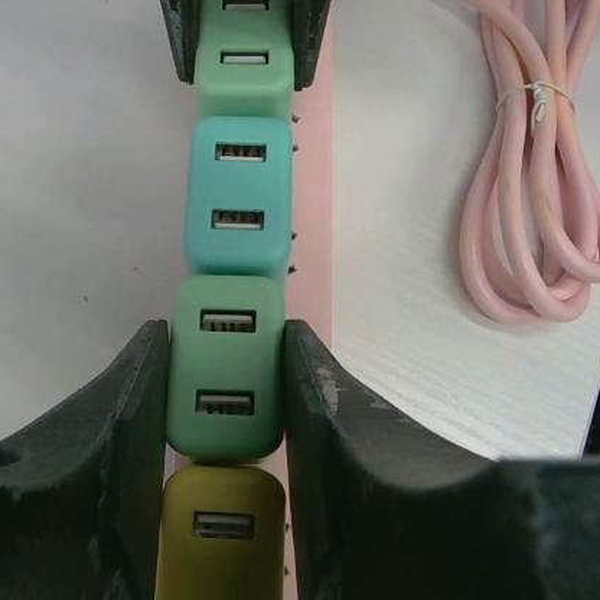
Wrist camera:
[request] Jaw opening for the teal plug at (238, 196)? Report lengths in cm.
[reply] About 2.4 centimetres across.
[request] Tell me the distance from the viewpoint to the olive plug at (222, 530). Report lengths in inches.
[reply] It's 4.9 inches away.
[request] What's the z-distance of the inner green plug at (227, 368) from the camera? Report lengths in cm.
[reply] Approximately 13.4 centimetres.
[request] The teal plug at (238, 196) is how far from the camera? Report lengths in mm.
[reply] The teal plug at (238, 196) sits about 148 millimetres away.
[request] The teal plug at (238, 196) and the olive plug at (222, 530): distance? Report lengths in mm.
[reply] Around 73 millimetres.
